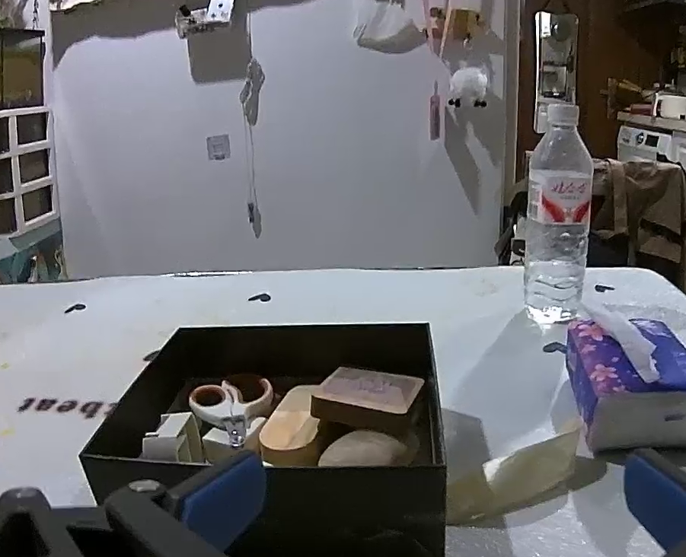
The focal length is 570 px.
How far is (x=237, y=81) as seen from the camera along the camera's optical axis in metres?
1.245

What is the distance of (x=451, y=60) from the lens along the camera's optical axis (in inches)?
46.10

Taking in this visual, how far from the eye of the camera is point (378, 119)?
1.245 m

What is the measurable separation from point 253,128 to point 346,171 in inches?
9.50

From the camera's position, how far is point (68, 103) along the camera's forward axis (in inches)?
50.63

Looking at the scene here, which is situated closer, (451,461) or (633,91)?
(451,461)

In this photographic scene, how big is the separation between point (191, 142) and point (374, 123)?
437 mm

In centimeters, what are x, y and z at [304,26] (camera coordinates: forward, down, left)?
(119.0, -56.6, 10.6)

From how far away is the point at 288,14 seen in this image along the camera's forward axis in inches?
46.59

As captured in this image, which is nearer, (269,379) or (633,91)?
(269,379)

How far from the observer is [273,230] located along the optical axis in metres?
1.345

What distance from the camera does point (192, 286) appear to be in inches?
29.24

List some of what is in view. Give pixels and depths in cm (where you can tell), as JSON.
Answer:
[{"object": "brown flat block", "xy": [369, 392], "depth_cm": 37.3}, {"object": "pale round stone", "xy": [362, 450], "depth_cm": 32.9}, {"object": "crumpled clear wrapper", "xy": [514, 464]}, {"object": "water bottle", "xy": [559, 224]}, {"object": "oval wooden case", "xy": [289, 434], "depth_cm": 36.1}, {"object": "purple tissue pack", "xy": [636, 388], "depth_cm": 32.5}]

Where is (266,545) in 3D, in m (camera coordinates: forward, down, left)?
(0.275, 0.139, 0.045)

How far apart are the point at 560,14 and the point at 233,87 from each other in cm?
252.5

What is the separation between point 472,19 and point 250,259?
0.756 meters

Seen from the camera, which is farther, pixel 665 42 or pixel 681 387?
pixel 665 42

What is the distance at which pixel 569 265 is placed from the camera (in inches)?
21.41
